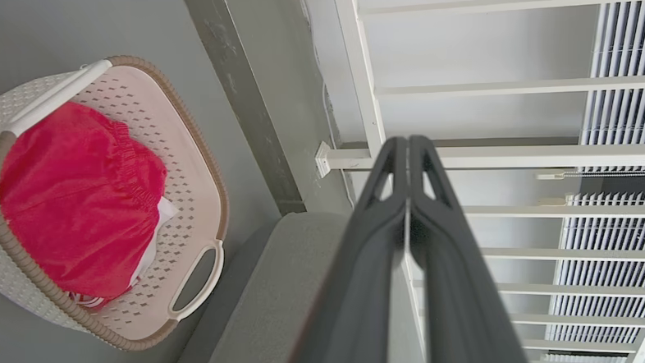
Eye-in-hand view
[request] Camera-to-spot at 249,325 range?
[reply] Around 65.1 centimeters.
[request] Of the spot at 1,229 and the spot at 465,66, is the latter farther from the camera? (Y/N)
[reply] Y.
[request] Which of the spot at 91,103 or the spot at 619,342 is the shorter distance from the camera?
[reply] The spot at 91,103.
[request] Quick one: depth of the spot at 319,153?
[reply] Around 108.3 centimeters.
